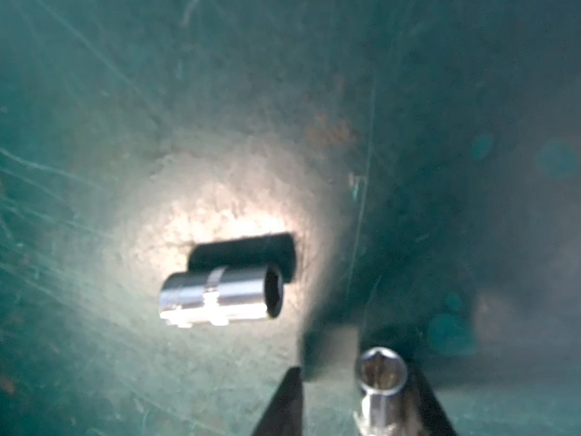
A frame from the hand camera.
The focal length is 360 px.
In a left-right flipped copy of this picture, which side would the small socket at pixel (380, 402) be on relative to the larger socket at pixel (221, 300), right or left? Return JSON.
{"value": "left"}
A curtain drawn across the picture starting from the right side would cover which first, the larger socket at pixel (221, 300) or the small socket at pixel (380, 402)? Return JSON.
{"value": "the small socket"}
